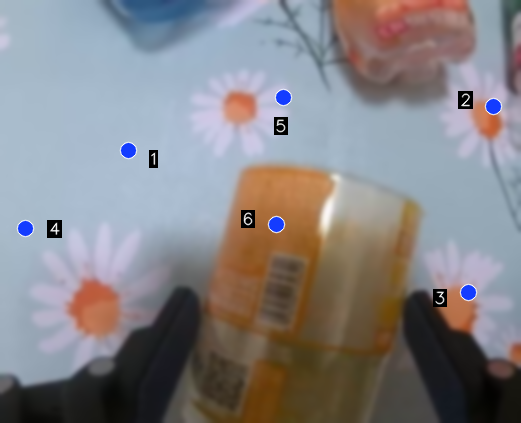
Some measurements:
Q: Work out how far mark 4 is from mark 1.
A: Best guess: 2.3 in.
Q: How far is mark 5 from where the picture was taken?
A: It's about 6.1 in away.
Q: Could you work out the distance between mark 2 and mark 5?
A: My estimate is 4.7 in.
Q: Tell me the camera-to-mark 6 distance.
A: 3.3 in or so.
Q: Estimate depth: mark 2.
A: 6.6 in or so.
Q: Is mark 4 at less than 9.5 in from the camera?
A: yes
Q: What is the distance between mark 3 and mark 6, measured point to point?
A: roughly 4.7 in
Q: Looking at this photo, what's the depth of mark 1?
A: Depth: 5.7 in.
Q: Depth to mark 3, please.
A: Looks like 5.9 in.
